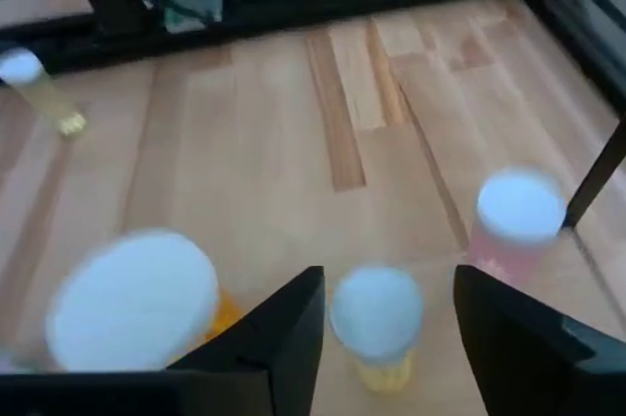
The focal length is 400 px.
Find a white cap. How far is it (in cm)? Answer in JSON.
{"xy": [134, 303], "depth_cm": 10.8}
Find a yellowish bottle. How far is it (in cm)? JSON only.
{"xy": [16, 67], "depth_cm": 27.8}
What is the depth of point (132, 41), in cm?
35.8
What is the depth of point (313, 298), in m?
0.086
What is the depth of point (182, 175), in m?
0.288
